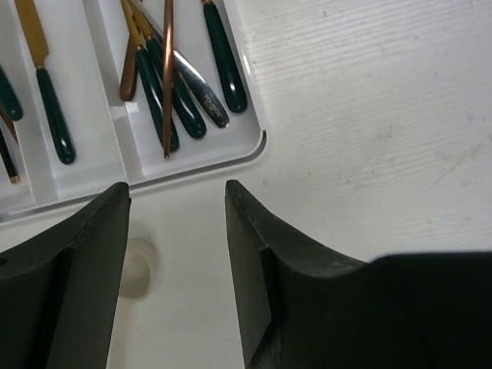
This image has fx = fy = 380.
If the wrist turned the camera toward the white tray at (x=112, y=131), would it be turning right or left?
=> Left
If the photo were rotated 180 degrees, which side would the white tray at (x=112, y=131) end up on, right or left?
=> Right
